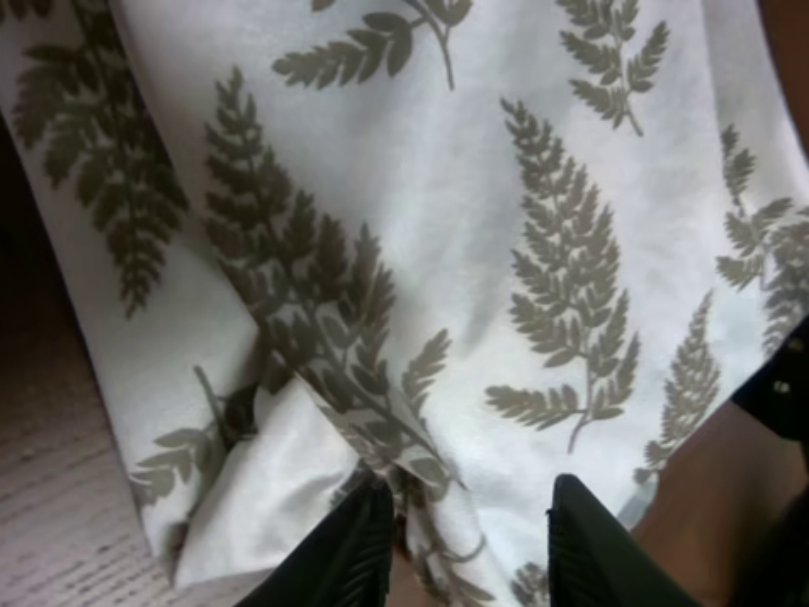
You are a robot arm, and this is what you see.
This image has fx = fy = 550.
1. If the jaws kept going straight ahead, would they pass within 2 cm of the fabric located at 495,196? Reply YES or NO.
NO
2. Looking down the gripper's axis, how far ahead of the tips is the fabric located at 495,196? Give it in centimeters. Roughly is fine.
approximately 6 cm
